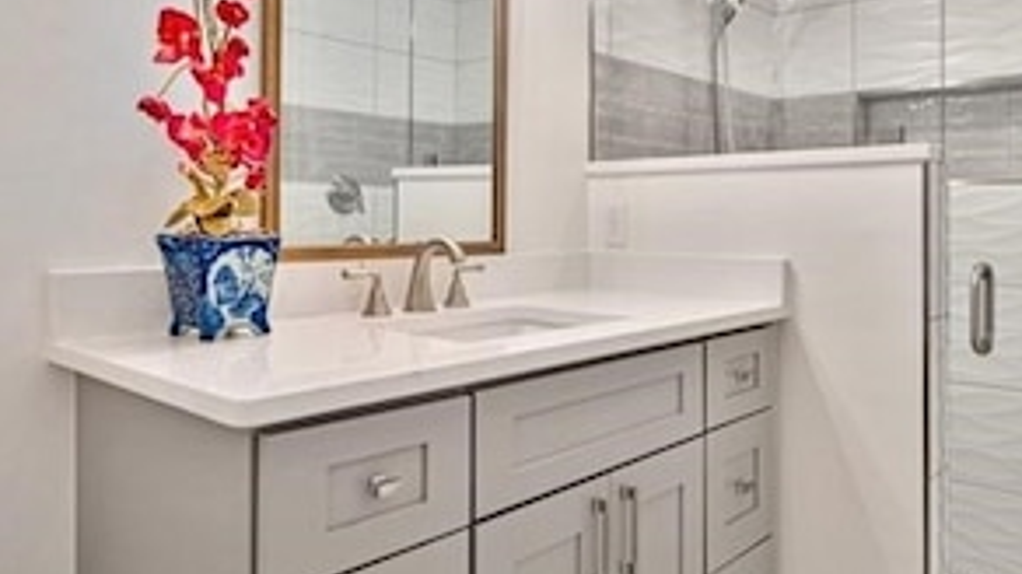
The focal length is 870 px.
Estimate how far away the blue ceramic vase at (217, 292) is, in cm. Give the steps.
Edge pixels: (156, 247), (280, 247)
True size ≈ 18.8 cm
Size in the image = 280 - 156 = 124 px
Depth = focal length · true size / size in the image = 870 · 18.8 / 124 = 131.9 cm
